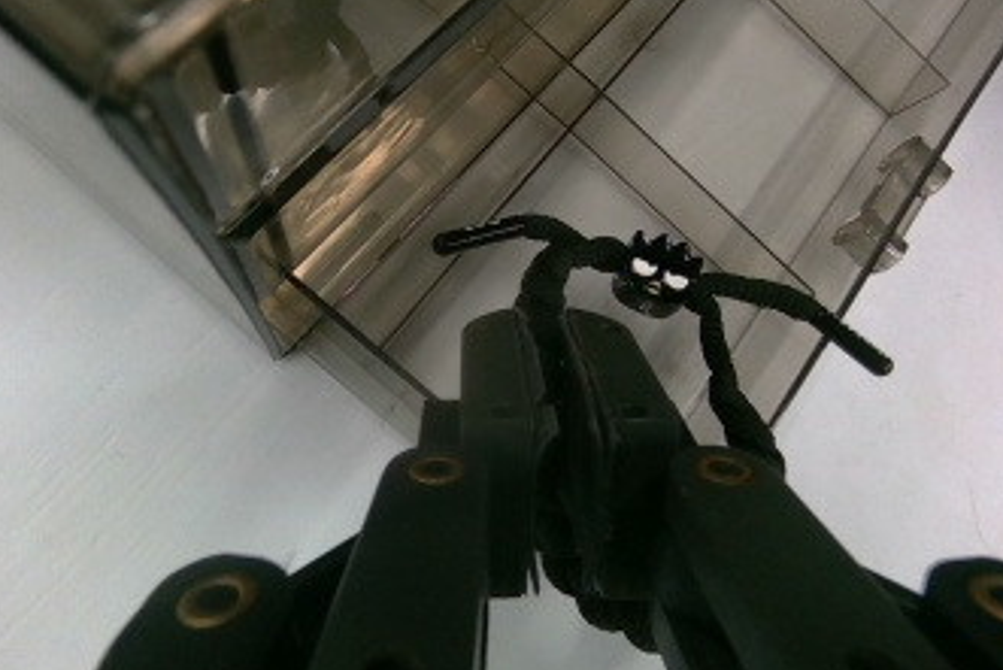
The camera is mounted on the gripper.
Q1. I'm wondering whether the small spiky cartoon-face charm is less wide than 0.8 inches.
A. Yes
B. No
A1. A

